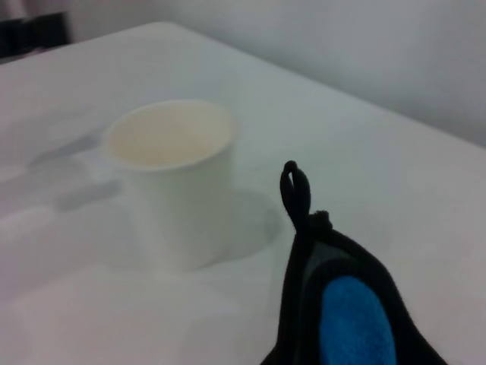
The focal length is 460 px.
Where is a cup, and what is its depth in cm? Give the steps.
Pixel: (169, 148)
Opposite edges: (155, 103), (217, 258)
Size in the image = √((217 - 155)² + (258 - 103)²) = 167 px
Physical size ≈ 11.5 cm
Distance from the camera = focal length × physical size / size in the image = 460 × 11.5 / 167 = 31.7 cm
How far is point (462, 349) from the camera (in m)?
0.26
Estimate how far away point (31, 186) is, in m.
0.41
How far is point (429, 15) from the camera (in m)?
0.42
